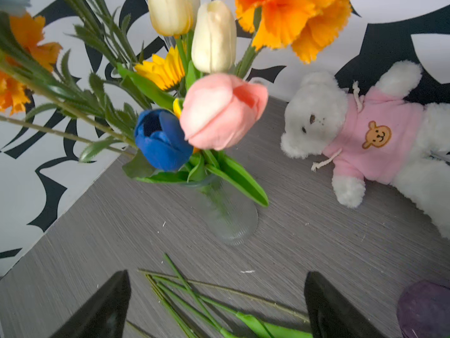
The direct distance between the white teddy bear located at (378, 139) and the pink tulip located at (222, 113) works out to 317 mm.
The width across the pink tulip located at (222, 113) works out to 34 mm.
